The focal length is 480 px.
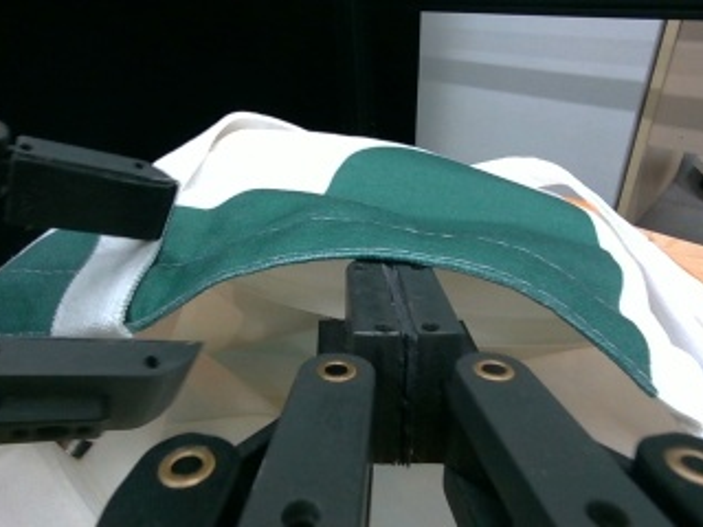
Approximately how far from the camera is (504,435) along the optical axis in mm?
60

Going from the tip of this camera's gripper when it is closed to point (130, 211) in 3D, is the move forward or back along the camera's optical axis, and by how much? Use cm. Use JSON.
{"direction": "forward", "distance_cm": 2.6}

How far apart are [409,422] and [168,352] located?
0.042 m

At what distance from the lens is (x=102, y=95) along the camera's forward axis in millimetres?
865

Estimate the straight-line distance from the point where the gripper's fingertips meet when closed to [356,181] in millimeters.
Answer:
83

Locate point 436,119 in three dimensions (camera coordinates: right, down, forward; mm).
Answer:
(291, -495, 1647)

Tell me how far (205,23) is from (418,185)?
95.7 cm

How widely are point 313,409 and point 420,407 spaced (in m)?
0.024

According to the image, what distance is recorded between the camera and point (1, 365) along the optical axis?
0.212ft

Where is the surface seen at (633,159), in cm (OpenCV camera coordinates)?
(76.4, -28.2, 129.5)

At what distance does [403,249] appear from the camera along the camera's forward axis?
12.0cm

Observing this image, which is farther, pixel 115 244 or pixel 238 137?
pixel 238 137

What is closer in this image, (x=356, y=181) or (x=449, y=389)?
(x=449, y=389)

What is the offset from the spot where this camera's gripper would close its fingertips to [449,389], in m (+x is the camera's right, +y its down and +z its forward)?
(0.009, 0.014, -0.035)

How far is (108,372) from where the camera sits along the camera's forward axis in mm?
71

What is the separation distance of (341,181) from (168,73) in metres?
0.907

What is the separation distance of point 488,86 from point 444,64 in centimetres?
16.5

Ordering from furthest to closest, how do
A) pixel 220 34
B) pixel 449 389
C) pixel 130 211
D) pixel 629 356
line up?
pixel 220 34
pixel 130 211
pixel 629 356
pixel 449 389

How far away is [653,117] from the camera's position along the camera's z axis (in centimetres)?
123.7

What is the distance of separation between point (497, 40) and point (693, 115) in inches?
21.29

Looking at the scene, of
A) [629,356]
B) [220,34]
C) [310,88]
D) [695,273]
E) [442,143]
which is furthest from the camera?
[442,143]

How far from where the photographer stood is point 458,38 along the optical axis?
1454 mm

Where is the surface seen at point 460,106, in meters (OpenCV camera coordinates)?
(0.355, -0.513, 1.562)

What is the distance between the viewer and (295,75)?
1175mm

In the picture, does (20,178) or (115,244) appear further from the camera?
(115,244)

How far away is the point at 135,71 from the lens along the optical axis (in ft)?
2.930

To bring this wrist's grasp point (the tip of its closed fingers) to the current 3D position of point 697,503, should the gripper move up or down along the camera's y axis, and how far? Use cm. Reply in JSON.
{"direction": "down", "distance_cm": 2.0}
